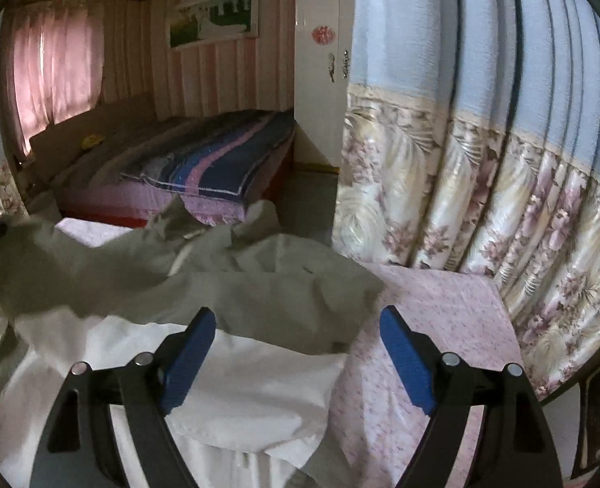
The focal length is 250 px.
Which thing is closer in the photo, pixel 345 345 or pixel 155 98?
pixel 345 345

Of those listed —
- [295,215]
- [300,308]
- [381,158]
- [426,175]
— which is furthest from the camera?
[295,215]

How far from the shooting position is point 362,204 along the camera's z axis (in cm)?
39.0

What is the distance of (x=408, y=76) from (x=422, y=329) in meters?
0.291

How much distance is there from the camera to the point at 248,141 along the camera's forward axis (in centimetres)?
153.5

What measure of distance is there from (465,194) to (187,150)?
1.579m

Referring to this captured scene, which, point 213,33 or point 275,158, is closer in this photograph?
point 275,158

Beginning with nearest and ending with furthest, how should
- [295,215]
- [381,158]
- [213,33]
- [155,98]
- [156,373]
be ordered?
[156,373] → [381,158] → [295,215] → [213,33] → [155,98]

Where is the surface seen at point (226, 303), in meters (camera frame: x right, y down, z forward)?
(-0.066, 0.053, 0.214)

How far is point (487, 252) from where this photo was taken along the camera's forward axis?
1.074ft

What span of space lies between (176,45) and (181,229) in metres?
3.420

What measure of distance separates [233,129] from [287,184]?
0.679m

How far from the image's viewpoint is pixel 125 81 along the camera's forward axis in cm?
212.7

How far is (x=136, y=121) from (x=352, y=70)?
3.400 metres

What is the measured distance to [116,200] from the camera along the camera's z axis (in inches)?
51.34

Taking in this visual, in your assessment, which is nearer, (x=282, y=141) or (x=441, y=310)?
(x=441, y=310)

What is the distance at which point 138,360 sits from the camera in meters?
0.064

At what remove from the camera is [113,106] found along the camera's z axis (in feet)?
6.682

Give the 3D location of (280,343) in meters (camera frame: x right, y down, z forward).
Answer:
(-0.017, 0.088, 0.208)

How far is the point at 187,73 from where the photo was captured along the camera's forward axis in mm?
2428

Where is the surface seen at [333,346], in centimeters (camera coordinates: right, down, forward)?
(3.2, 9.9, 22.5)

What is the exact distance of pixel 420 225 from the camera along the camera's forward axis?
0.325 metres

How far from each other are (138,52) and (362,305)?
12.934 feet
